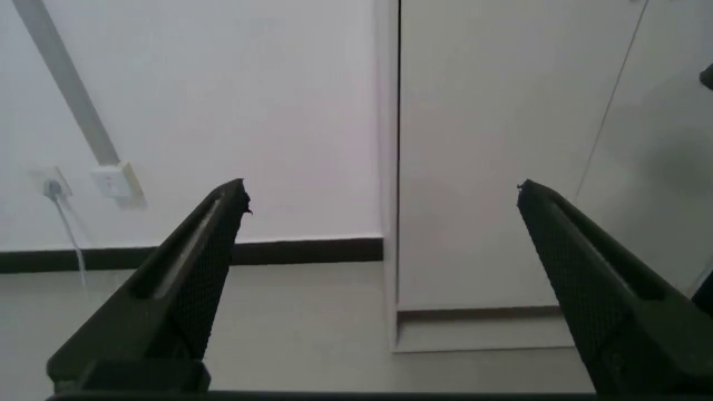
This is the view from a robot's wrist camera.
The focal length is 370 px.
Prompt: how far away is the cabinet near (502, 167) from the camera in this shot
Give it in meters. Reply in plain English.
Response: The cabinet near (502, 167) lies at roughly 0.364 meters from the camera.

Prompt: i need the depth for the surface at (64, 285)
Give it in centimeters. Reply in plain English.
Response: In camera coordinates, the surface at (64, 285) has a depth of 68.9 centimeters.

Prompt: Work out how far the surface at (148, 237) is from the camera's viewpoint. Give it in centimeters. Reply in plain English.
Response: Measured from the camera, the surface at (148, 237) is 67.4 centimeters away.

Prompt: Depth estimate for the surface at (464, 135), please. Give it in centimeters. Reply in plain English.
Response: The surface at (464, 135) is at a depth of 34.3 centimeters.

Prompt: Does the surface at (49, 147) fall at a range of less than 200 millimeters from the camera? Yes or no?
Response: No.

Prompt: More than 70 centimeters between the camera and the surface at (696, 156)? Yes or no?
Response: No.

